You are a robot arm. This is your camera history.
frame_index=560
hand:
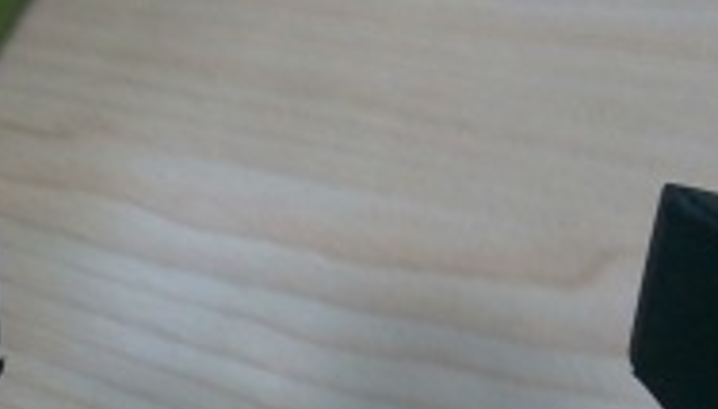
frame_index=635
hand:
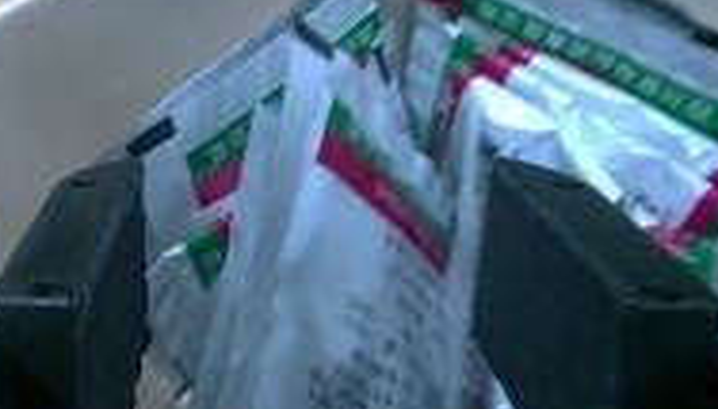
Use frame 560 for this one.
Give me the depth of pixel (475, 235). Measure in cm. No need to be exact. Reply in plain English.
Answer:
Seen from the camera, pixel (475, 235) lies at a depth of 19 cm.
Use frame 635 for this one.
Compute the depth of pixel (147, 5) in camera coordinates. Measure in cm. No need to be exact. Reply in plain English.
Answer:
The camera's distance to pixel (147, 5) comes out to 13 cm.
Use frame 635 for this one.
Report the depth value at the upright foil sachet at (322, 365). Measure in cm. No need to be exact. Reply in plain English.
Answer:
The upright foil sachet at (322, 365) is at a depth of 14 cm.
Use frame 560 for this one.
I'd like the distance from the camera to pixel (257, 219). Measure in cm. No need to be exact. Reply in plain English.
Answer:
Pixel (257, 219) sits 19 cm from the camera.
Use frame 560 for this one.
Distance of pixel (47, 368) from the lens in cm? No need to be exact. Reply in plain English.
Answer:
The z-distance from the camera to pixel (47, 368) is 17 cm.
